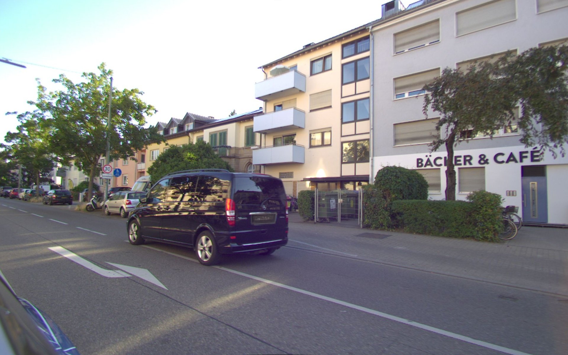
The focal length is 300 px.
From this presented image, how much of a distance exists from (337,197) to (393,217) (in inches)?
111

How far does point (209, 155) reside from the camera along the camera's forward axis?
2241 cm

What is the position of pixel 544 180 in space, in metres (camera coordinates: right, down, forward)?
(12.33, 0.17, 13.73)

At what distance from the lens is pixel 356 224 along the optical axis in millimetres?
12495

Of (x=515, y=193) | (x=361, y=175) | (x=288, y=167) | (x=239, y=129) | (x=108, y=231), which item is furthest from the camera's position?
(x=239, y=129)

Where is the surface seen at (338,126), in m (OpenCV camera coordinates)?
(4.20, -3.42, 20.92)

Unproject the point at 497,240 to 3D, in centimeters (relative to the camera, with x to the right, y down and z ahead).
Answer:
(656, 187, 888)

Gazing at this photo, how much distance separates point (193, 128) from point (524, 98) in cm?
3099

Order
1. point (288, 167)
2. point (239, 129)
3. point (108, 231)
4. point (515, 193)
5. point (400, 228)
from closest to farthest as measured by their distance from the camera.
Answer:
point (108, 231), point (400, 228), point (515, 193), point (288, 167), point (239, 129)

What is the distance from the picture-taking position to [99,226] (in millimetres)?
12233

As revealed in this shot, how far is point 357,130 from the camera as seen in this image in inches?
789

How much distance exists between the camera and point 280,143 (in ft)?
82.0

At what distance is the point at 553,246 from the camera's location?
8456 mm

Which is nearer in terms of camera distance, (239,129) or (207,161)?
(207,161)

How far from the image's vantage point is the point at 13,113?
20.9m

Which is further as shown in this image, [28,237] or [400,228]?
[400,228]

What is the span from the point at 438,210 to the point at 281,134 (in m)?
16.0

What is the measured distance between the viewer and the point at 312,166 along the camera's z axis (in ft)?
72.7

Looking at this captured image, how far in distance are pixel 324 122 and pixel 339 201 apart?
10555 millimetres

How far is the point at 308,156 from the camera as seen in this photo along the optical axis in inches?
884

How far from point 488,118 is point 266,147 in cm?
1916

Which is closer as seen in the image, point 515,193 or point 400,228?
point 400,228

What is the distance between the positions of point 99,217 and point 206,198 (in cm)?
1500
